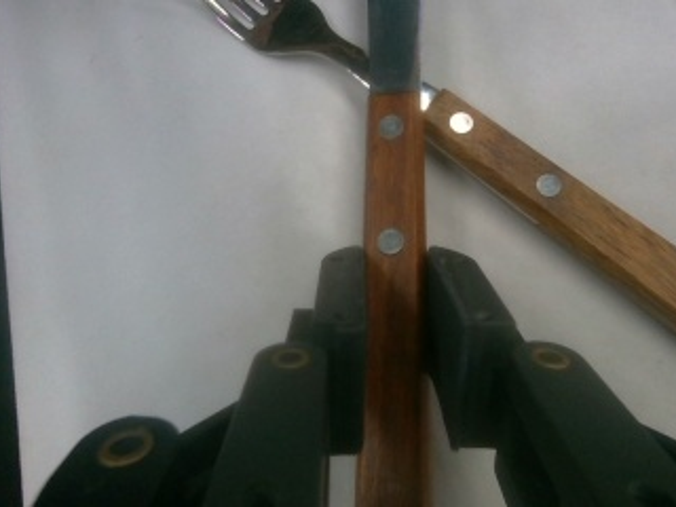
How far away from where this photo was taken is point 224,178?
13.5 centimetres

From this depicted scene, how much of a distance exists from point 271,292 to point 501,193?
6.6 centimetres

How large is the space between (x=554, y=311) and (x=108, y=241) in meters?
0.124

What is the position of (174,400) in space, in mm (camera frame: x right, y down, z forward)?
(-43, 38, 121)

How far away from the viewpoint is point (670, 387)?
0.107 meters

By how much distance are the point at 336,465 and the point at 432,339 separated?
0.033 metres

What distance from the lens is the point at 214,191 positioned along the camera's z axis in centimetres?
13.4

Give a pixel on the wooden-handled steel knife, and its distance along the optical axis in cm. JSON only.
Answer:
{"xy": [396, 210], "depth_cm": 9.0}

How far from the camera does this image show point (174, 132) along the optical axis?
0.462 feet

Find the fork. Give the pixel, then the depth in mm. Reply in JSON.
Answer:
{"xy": [499, 159], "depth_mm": 114}

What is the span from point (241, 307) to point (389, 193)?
0.056 m

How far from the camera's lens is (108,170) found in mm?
141

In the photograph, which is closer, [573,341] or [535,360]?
[535,360]

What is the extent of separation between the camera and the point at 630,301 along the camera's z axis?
11.3 cm

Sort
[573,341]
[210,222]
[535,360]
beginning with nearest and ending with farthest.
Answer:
[535,360]
[573,341]
[210,222]

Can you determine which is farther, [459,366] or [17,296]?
[17,296]

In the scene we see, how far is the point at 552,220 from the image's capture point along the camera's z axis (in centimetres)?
11.0

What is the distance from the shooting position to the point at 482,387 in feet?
0.234

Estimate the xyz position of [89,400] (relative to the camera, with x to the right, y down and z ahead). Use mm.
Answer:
(-66, 39, 124)
